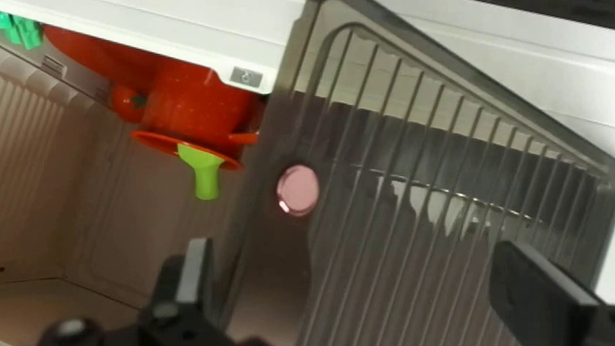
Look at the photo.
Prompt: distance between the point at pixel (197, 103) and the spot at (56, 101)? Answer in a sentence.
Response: In the real scene, the point at pixel (197, 103) and the spot at (56, 101) are separated by 23.4 centimeters, point to point.

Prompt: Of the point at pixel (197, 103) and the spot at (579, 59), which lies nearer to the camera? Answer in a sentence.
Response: For the point at pixel (197, 103) versus the spot at (579, 59), closer to the camera is the spot at (579, 59).

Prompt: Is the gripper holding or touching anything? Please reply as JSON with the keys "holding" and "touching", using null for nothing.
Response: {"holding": null, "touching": null}

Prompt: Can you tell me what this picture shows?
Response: A shiny grey ribbed panel with a round pink piece on it lies beside an open pale compartment holding red and green plastic-looking items, with dark gripper fingers at the bottom.

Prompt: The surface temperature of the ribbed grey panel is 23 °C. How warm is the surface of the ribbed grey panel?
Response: 23 °C

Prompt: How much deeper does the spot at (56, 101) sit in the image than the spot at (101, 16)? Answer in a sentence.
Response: Seen from the camera, the spot at (56, 101) lies further off than the spot at (101, 16) by about 21.4 centimeters.

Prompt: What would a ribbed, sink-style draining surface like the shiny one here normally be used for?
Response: It is normally used to let water run off washed dishes.

